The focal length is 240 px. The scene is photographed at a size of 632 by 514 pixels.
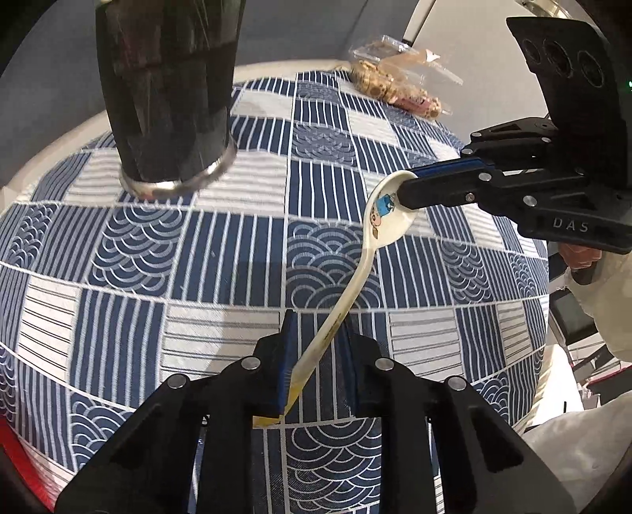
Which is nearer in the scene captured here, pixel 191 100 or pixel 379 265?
pixel 191 100

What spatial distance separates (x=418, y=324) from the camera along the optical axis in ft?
0.565

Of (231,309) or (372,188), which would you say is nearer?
(231,309)

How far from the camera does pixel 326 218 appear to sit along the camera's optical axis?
0.195 meters

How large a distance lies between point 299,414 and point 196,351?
2.79 inches

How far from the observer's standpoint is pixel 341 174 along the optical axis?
0.748ft

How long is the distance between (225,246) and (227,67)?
127 millimetres

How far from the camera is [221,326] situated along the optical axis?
13.4 cm

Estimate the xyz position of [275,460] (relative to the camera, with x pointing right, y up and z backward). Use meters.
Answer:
(-0.023, -0.118, -0.103)

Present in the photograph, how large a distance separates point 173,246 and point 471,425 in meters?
0.183

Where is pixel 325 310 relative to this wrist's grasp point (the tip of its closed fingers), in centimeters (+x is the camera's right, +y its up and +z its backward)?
(0.7, 0.0, -2.8)

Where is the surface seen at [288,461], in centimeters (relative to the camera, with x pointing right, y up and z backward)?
(-1.6, -12.0, -10.5)

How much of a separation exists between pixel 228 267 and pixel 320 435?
12.3cm

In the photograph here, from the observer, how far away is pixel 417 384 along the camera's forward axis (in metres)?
0.066

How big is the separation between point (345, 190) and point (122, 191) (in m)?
0.204

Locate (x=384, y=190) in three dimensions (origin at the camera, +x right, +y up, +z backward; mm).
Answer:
(37, 36, -125)

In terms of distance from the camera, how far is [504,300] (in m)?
0.218

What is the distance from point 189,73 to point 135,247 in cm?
12.1

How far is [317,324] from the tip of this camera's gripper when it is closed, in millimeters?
23

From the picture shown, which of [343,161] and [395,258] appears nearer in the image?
[395,258]

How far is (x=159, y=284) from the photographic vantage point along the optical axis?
13.4 centimetres

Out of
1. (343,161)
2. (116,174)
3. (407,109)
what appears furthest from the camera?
(407,109)

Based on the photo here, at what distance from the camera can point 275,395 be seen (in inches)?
2.60

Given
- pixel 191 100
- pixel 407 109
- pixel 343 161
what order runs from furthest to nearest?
pixel 407 109
pixel 343 161
pixel 191 100

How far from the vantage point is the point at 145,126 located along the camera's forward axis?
10.9cm

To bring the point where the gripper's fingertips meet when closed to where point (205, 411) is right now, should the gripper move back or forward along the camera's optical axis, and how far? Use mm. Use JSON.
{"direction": "back", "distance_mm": 71}

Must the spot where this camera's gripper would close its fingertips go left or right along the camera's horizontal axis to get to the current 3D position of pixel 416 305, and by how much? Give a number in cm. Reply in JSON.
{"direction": "right", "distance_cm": 8.1}
